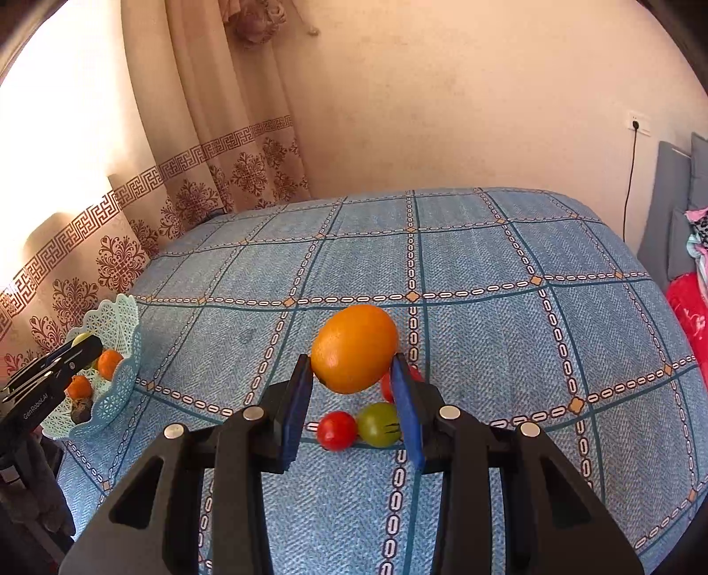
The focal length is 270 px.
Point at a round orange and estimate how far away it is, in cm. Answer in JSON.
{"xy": [355, 348], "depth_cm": 10.7}
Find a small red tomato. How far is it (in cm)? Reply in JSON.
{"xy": [337, 432], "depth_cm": 15.1}
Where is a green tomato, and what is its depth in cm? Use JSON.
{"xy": [377, 422], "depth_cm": 14.9}
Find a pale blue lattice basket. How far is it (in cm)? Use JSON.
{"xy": [121, 334], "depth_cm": 26.9}
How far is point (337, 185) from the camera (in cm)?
109.4
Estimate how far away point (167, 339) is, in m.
0.272
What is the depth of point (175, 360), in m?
0.243
